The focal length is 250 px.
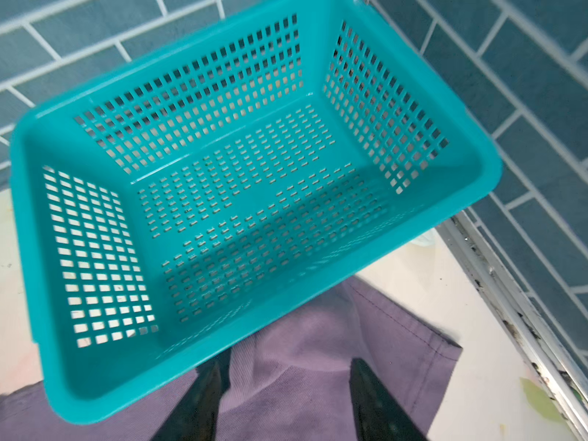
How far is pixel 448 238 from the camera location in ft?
1.015

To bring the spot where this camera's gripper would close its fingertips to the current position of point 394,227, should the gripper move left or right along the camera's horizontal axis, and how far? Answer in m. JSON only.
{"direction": "right", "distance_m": 0.077}

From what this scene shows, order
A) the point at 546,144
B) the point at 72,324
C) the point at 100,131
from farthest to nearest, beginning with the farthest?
1. the point at 100,131
2. the point at 546,144
3. the point at 72,324

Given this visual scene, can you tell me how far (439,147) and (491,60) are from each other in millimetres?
96

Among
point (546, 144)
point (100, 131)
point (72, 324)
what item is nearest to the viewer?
point (72, 324)

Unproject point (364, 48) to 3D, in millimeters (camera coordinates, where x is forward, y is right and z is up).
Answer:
(261, 71, 163)

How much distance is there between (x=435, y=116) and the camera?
22.2 centimetres

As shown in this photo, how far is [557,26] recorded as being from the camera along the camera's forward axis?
0.638 ft

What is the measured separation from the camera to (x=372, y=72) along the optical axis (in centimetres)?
26.3

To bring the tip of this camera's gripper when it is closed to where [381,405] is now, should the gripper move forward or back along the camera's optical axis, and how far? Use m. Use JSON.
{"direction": "back", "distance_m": 0.024}

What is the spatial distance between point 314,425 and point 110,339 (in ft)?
0.636

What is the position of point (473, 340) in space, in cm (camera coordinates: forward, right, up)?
(25.1, 17.7, -11.1)

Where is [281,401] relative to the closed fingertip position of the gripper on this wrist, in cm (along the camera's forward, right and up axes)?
(14.2, -0.7, -11.1)

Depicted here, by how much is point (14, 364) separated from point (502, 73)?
563mm

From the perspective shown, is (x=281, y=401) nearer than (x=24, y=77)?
Yes

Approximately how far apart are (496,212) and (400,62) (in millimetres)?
198

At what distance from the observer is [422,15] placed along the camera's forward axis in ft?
0.956

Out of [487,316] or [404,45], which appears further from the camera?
[487,316]

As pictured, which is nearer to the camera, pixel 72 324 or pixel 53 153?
pixel 72 324

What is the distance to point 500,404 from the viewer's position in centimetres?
23.2

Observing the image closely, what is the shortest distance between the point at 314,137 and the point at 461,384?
29.7 cm

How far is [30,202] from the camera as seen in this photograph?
192mm

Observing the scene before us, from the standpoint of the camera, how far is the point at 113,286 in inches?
8.63

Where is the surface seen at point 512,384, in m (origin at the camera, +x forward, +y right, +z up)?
(0.238, 0.205, -0.145)

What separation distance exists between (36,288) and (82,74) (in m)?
0.247

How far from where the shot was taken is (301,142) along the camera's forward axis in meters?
0.330

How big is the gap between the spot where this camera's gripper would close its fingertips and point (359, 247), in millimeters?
104
